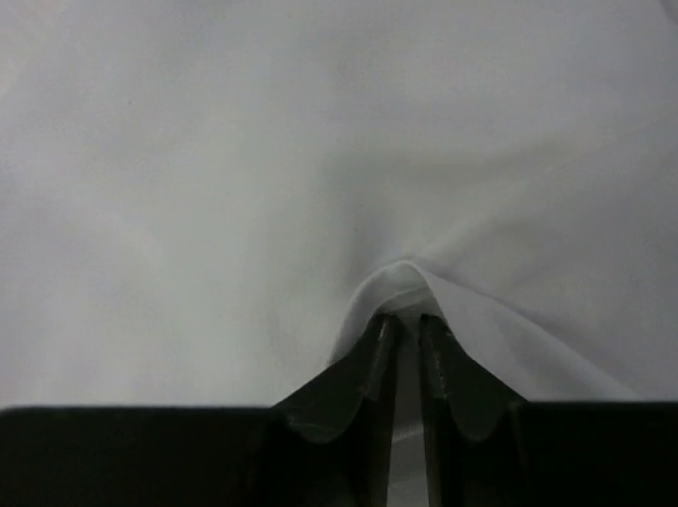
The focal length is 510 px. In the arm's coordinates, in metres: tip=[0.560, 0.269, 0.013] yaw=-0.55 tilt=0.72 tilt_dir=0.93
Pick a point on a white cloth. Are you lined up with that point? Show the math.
White cloth: at (260, 146)
Where the gripper would land if it went straight down: (406, 325)
Offset right in the image ≈ -0.040 m
Offset up in the image ≈ 0.052 m
Image right, in the arm's axes = (cos(yaw), sin(yaw)) = (cos(-0.55), sin(-0.55)) = (0.853, -0.523)
Image up, in the arm's axes = (-sin(yaw), cos(yaw)) = (0.523, 0.853)
Move = offset right × image right + offset up × image up = -0.040 × (0.853, -0.523) + 0.052 × (0.523, 0.853) = (-0.007, 0.065) m
Target = tip + move = (0.560, 0.269) + (-0.007, 0.065) = (0.553, 0.334) m
Distance to move = √((-0.007)² + 0.065²) = 0.065 m
Lined up (within 0.02 m)? 0.065 ≥ 0.02, so no
